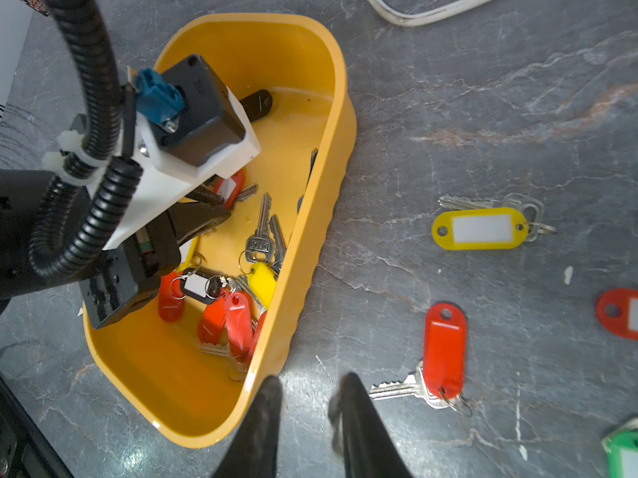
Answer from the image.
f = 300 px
Q1. How far up or down in the gripper frame must the TCP shift to be aligned with the yellow storage box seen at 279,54? Answer in centimeters. Use a full sentence.
A1. From the hand camera's perspective, the yellow storage box is offset from the gripper centerline by 8.8 cm up.

Q2. from the fingertips, is the yellow tag seen at 479,228 under 30 cm away
A2. Yes.

Q3. How far forward is the yellow storage box, measured from the fingertips along where the gripper points? Answer in centimeters. Use a full sentence.
A3. The approach depth from the fingertips to the yellow storage box is about 17.1 cm.

Q4. I need to know whether the red-tagged key seen at 443,371 is less than 20 cm from the hand's fingertips.
A4. Yes.

Q5. lateral delta fingertips to the yellow storage box
Answer in centimeters. Use a full sentence.
A5. The lateral offset of the yellow storage box from the gripper fingertips is 2.4 cm left.

